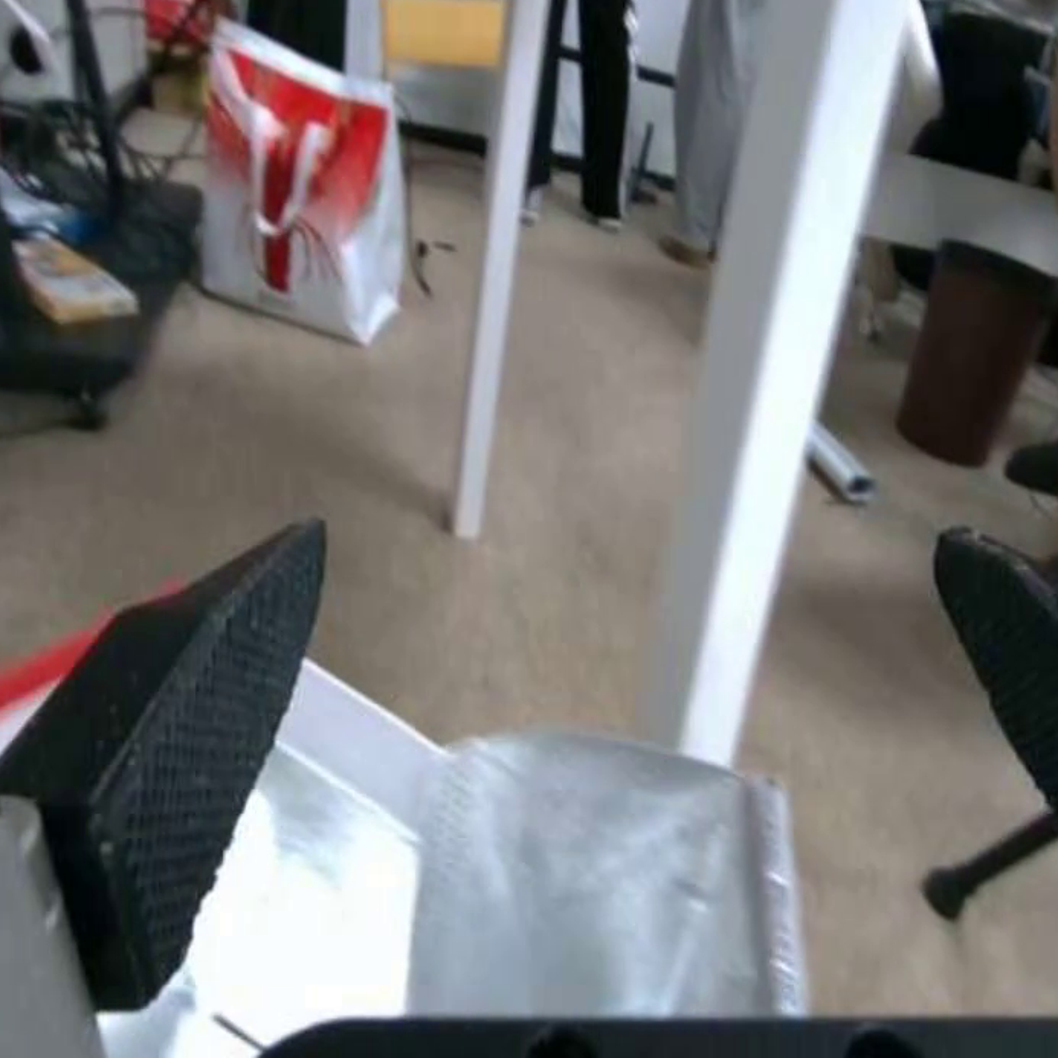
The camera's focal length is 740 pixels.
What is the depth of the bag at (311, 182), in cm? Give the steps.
True size ~ 30.0 cm
Edges: (207, 179), (402, 186)
Size in the image = sqrt((402 - 207)**2 + (186 - 179)**2) = 195 px
Distance from the camera = focal length * true size / size in the image = 740 * 30.0 / 195 = 113.8 cm
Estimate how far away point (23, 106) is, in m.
1.13
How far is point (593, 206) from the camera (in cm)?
221.6
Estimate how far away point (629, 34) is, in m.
2.04
